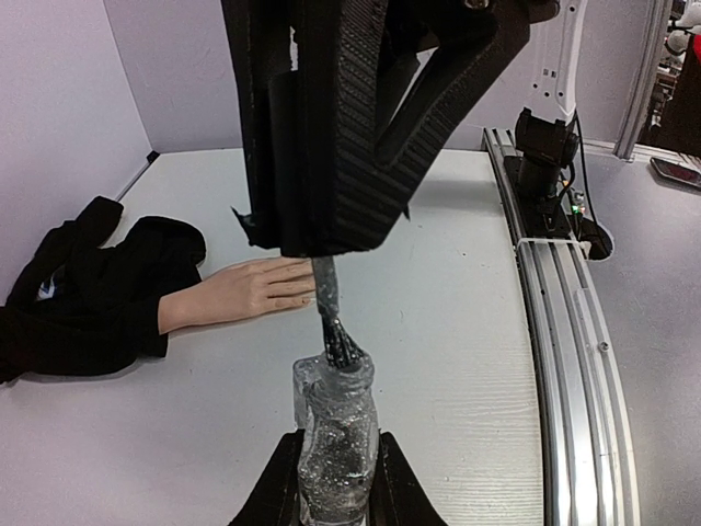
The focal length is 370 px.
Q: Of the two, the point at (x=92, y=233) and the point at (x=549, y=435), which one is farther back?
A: The farther one is the point at (x=92, y=233).
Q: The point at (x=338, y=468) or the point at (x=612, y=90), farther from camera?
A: The point at (x=612, y=90) is deeper.
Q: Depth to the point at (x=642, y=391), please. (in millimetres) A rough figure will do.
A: About 291 millimeters.
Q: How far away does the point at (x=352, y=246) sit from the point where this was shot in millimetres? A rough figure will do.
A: Around 67 millimeters.
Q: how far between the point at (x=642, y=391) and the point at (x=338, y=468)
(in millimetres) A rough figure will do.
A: Around 405 millimeters.
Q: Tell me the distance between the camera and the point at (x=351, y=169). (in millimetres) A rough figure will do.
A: 62 millimeters or so.
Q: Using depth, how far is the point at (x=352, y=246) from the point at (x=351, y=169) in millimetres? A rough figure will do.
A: It's about 14 millimeters.
